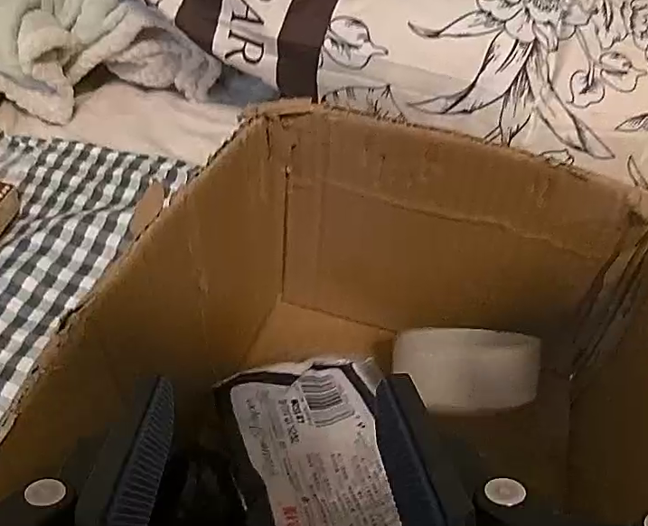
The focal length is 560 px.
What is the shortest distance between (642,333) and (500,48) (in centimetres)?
26.8

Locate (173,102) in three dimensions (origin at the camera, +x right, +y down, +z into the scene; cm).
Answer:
(-15.9, -17.1, 56.4)

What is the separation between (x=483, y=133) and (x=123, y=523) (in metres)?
0.432

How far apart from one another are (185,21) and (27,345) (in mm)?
298

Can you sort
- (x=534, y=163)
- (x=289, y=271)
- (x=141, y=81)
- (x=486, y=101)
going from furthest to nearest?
(x=141, y=81)
(x=486, y=101)
(x=289, y=271)
(x=534, y=163)

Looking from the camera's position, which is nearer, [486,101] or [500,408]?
[500,408]

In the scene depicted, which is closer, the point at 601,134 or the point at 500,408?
the point at 500,408

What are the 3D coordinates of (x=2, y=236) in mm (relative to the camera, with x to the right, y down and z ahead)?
(-254, -20, 390)

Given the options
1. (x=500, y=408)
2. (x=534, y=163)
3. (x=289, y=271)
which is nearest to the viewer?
(x=534, y=163)

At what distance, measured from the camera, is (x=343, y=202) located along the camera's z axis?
30.3cm

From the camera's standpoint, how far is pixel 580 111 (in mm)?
424

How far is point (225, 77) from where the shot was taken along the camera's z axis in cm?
56.8

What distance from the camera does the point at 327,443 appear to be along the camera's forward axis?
25.6 cm

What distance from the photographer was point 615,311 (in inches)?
10.89

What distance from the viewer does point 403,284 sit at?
32.6cm

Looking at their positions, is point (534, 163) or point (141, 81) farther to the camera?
point (141, 81)

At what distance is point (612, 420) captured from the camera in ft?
0.831

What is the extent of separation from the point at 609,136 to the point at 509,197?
0.237 meters

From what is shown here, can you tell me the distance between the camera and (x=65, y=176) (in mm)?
443

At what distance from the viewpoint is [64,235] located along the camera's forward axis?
0.393 m

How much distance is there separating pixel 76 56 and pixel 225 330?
0.400 meters

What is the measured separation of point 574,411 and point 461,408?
0.074 meters

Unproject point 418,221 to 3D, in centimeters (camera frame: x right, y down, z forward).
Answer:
(5.1, -2.2, 29.5)
